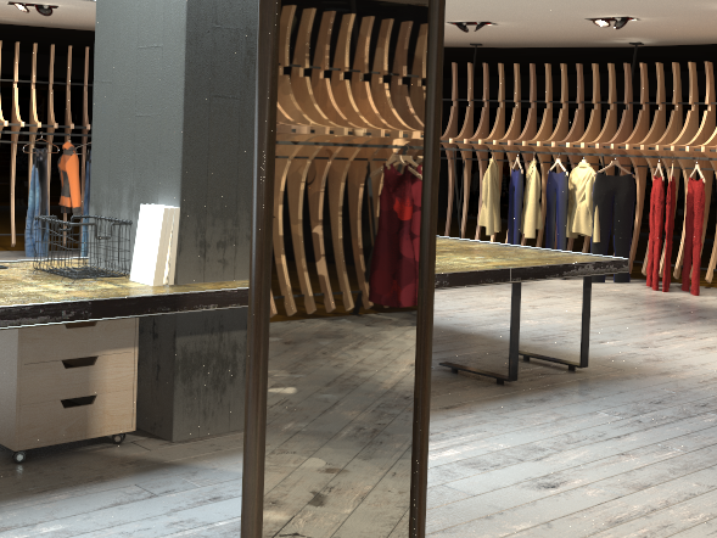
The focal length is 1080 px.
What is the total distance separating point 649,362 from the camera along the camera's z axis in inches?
293

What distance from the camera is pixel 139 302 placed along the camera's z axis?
4693 millimetres

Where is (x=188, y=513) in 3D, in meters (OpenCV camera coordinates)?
(-0.64, 0.92, 4.27)

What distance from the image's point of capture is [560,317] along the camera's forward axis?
30.8ft

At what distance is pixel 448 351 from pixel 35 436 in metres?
3.46

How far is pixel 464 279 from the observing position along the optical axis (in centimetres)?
599

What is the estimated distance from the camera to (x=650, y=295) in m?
11.0

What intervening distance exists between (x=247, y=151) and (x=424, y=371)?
2584 millimetres

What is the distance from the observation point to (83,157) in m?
13.5

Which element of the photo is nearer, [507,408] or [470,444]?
[470,444]

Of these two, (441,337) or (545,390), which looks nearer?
(545,390)

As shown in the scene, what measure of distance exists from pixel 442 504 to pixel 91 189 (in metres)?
2.58

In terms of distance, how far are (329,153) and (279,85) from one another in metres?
0.25

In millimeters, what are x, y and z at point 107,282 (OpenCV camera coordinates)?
(-1159, 59, 5136)

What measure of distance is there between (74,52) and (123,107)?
15.0m

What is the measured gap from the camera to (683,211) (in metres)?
18.6

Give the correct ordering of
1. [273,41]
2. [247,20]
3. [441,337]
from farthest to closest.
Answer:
1. [441,337]
2. [247,20]
3. [273,41]

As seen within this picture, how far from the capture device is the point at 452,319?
908 cm

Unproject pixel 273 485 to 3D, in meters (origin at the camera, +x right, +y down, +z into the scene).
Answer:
(-0.19, 0.48, 2.47)

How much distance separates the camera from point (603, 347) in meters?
7.96

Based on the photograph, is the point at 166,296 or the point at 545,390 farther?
the point at 545,390

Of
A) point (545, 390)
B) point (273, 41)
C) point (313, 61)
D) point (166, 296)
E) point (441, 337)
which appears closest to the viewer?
point (273, 41)

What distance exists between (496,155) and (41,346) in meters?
8.96
